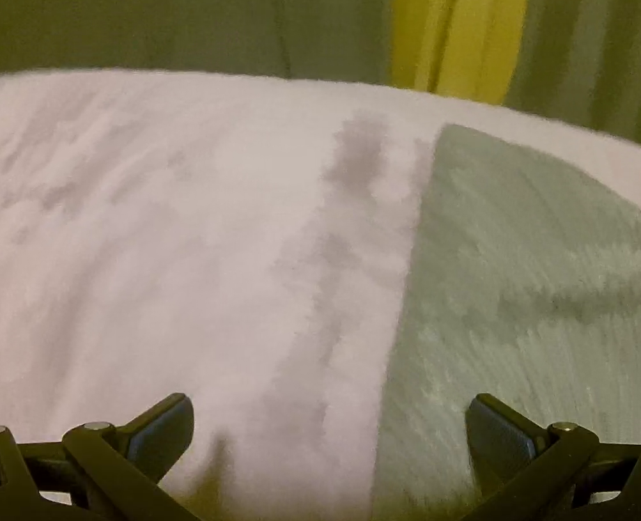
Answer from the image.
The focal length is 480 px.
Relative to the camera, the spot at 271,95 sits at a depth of 455 mm.
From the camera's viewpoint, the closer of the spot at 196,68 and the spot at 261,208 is the spot at 261,208.
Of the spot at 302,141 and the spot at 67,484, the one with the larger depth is the spot at 302,141.
